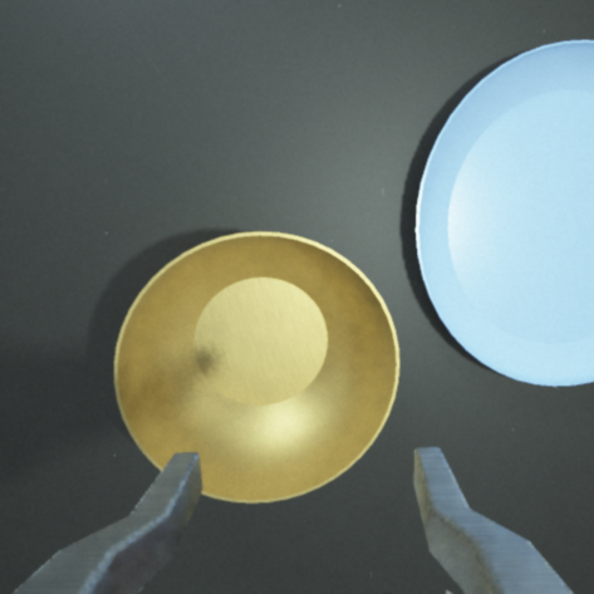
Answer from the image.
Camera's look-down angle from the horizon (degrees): 79
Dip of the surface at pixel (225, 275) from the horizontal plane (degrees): 42
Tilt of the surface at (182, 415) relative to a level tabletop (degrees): 57
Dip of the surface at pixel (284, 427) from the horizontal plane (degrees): 49
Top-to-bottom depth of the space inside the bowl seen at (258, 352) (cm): 6
